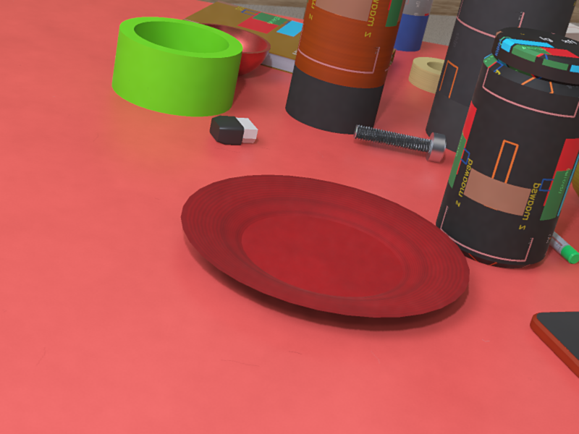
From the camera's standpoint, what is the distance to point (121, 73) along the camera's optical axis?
2.598ft

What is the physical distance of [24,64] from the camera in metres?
0.82

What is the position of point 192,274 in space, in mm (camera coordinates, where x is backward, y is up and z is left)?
(-567, -32, 54)

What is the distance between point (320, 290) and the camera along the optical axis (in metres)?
0.57

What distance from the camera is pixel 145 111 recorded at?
0.78 metres

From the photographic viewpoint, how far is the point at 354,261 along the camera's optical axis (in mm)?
613

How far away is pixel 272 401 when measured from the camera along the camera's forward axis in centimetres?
47.5

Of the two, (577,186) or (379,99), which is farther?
(379,99)

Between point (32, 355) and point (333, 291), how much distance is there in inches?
7.02

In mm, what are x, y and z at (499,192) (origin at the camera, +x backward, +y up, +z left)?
(-630, 15, -130)

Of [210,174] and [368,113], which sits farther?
[368,113]

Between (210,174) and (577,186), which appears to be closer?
(210,174)

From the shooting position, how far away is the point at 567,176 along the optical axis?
0.63 metres

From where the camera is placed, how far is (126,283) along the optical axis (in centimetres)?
54.4

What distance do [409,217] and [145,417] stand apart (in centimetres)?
27.5

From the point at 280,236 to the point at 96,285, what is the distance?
0.13 m

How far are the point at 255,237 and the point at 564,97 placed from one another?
0.660 feet

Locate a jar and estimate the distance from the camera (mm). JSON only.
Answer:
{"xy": [515, 150], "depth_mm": 618}
